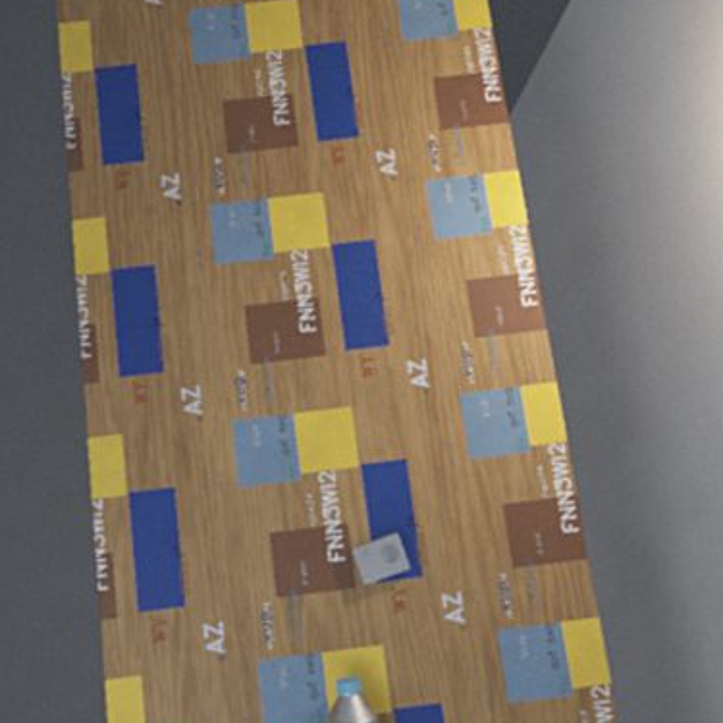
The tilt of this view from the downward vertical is 12 degrees.
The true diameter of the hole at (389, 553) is 2.3 cm.
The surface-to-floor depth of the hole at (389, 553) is 0.7 cm.
